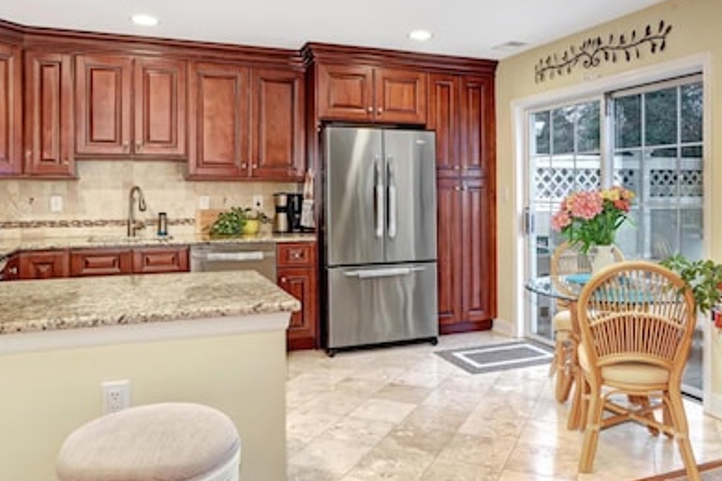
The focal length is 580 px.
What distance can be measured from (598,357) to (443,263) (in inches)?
96.2

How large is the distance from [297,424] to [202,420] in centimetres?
176

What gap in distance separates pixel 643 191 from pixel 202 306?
3028 mm

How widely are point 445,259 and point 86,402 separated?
3531 millimetres

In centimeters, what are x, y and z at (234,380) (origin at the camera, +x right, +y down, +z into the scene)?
(-39, 44, 191)

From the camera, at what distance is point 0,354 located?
171cm

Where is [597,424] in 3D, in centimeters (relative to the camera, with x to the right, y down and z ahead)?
(105, 81, 256)

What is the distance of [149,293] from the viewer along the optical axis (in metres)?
1.97

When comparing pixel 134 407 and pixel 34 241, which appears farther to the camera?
pixel 34 241

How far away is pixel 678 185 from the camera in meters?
3.38

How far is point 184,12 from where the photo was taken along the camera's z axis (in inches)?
143

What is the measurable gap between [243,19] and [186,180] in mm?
1530

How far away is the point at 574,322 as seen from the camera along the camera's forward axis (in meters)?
2.91

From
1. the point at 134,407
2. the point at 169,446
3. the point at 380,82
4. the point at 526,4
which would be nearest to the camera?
the point at 169,446

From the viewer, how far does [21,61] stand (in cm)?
412

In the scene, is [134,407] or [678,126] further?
[678,126]

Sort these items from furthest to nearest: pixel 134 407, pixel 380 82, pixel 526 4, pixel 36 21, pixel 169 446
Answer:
pixel 380 82 > pixel 36 21 > pixel 526 4 > pixel 134 407 > pixel 169 446

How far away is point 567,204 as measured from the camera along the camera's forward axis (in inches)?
110

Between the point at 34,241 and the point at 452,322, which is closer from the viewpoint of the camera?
the point at 34,241

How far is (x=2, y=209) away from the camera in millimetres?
4456

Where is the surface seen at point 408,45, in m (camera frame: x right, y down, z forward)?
(0.38, -1.55, 4.43)

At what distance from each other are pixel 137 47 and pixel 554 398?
3.78 m

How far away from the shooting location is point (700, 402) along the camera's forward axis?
3.36 m
